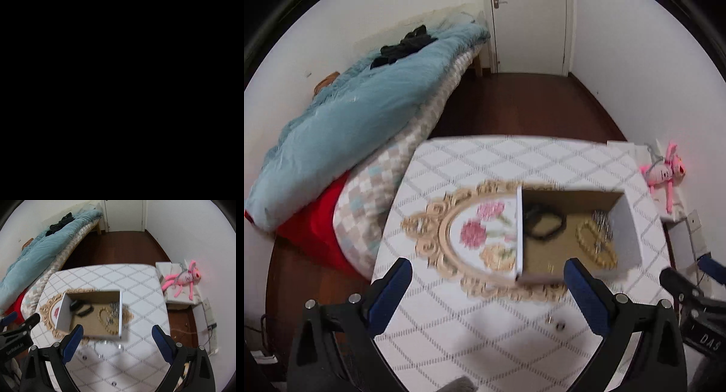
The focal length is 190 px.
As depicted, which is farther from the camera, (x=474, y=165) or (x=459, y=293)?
(x=474, y=165)

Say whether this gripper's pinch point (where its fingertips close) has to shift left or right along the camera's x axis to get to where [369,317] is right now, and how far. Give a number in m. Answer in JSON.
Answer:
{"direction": "left", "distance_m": 0.049}

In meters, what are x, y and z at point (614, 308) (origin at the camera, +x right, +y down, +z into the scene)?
(0.055, 0.044, 0.056)

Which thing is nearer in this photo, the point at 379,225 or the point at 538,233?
the point at 538,233

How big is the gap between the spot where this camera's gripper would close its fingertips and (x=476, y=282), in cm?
14.7

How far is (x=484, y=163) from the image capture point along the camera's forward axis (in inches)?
14.78

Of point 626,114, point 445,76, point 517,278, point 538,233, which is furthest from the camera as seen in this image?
point 626,114

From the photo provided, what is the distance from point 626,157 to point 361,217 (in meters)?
0.63

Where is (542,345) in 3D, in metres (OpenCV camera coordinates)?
(0.077, 0.196, 0.195)

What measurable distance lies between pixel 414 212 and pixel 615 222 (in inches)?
14.15

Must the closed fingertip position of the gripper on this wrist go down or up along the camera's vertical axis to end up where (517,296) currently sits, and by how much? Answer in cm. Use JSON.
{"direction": "down", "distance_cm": 9.6}

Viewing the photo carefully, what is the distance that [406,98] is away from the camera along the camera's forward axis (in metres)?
0.41

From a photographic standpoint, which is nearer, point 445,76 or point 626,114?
point 445,76

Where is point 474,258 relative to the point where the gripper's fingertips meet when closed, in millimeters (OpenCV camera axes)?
(-20, 46, 144)

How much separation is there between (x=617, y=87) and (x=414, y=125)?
4.435 ft

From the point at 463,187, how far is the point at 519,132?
922 mm

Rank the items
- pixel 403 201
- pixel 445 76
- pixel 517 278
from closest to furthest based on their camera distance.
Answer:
pixel 517 278, pixel 403 201, pixel 445 76

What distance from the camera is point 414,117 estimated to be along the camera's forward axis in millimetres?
494

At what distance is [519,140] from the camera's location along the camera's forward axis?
1.334 feet

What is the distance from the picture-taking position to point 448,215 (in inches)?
12.46

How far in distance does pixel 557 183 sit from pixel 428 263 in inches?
10.67

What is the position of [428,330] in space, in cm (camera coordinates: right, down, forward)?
(-8.6, 18.4, 21.7)

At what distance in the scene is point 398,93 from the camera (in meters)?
0.39

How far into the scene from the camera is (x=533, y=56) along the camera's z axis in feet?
5.04

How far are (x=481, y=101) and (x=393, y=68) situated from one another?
3.494 ft

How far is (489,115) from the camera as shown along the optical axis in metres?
1.25

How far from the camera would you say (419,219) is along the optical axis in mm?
317
